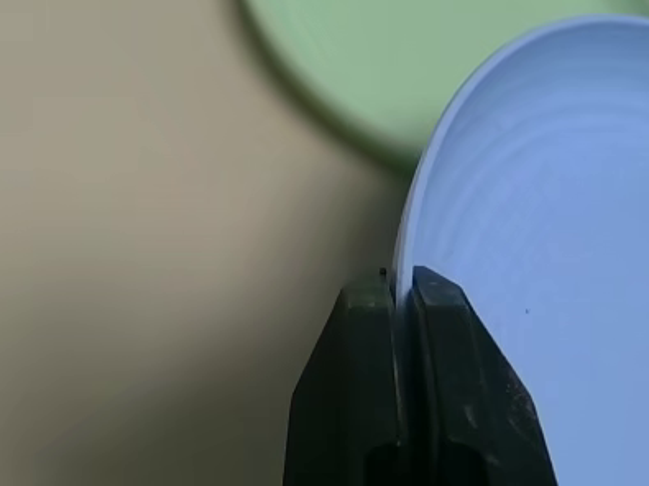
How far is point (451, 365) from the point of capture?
90 mm

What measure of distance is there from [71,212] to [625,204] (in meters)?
0.160

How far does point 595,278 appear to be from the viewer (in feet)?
0.540

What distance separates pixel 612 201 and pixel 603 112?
2.5 centimetres

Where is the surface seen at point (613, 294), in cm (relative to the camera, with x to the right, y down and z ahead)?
(7.5, 1.3, 16.5)

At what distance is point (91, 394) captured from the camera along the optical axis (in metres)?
0.174

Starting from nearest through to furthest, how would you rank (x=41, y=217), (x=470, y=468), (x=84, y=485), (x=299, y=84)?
1. (x=470, y=468)
2. (x=84, y=485)
3. (x=41, y=217)
4. (x=299, y=84)

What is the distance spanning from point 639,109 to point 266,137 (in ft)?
0.394

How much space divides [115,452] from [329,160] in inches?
4.69

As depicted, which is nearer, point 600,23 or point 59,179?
point 600,23

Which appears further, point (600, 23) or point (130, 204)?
point (130, 204)

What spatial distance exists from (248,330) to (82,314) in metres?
0.047

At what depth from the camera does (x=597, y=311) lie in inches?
6.38

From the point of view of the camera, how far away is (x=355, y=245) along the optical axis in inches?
8.57

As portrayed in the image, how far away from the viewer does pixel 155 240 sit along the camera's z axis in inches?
7.87

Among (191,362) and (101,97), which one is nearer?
(191,362)

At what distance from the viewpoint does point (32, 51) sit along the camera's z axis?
0.725ft

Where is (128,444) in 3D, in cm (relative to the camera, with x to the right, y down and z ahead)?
(-5.1, 5.3, 17.0)

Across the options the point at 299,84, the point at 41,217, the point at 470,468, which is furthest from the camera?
the point at 299,84

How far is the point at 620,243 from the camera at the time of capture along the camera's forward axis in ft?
0.558

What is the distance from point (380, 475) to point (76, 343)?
0.411ft

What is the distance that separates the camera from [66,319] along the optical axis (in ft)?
0.596

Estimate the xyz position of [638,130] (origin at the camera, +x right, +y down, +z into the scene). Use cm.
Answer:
(8.8, -3.2, 17.9)
